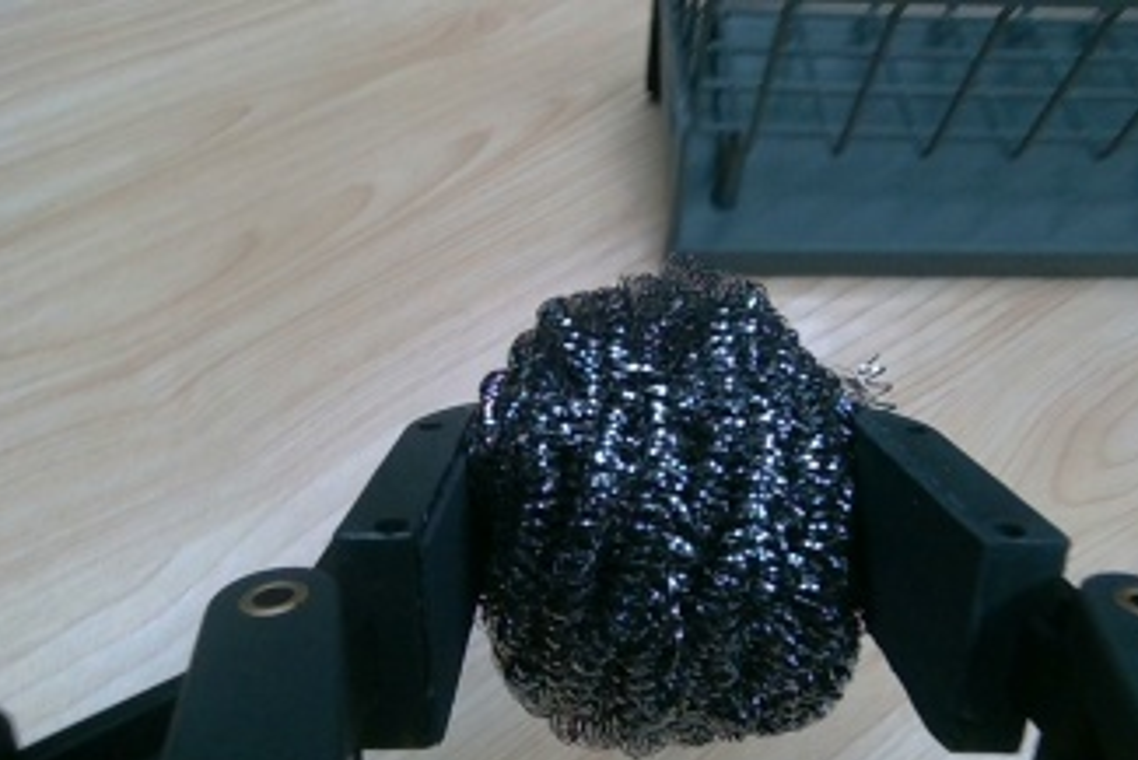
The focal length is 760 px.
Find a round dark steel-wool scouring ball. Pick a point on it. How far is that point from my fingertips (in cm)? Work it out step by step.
Where the fingertips would meet: pixel (657, 464), depth ≈ 11.2 cm
Round dark steel-wool scouring ball: pixel (663, 425), depth ≈ 8.6 cm
Ahead = object depth − fingertip depth = 8.6 − 11.2 = -2.6 cm
Right of the fingertips ≈ -0.2 cm
Down from the fingertips ≈ -0.6 cm
Straight-line distance = √(ahead² + right² + down²) = √((-2.6)² + (-0.2)² + (-0.6)²) = 2.7 cm
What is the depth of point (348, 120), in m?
0.285
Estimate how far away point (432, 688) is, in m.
0.077
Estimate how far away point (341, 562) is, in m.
0.073
